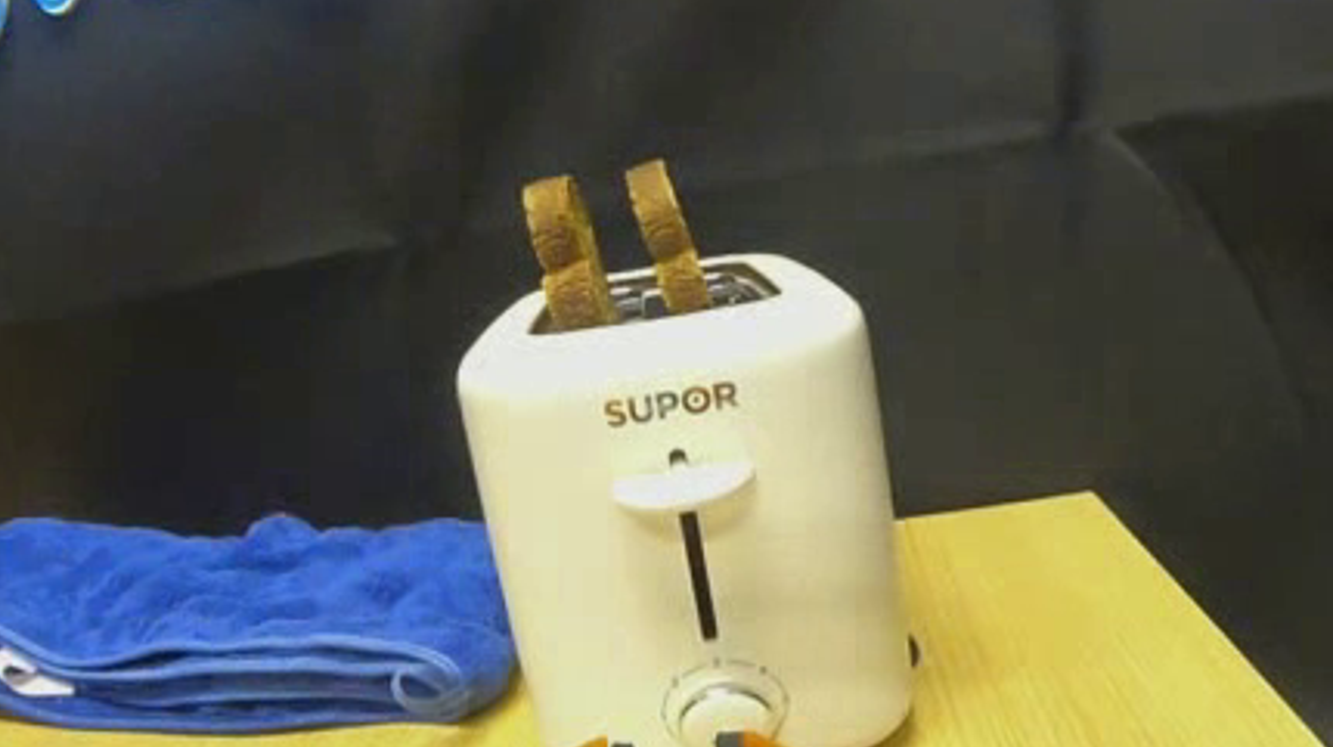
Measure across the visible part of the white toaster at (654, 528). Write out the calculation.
True span ≈ 11.5 cm
Edge pixels: (492, 556), (887, 489)
Span in the image = sqrt((887 - 492)^2 + (556 - 489)^2) = 401 px
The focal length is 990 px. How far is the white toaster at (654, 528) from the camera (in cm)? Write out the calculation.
Distance = focal length * true span / span in the image = 990 * 11.5 / 401 = 28.4 cm
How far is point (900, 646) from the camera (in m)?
0.29
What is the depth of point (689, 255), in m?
0.34
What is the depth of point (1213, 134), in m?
0.44
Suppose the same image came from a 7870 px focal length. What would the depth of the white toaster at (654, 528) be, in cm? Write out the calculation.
Distance = focal length * true span / span in the image = 7870 * 11.5 / 401 = 225.7 cm
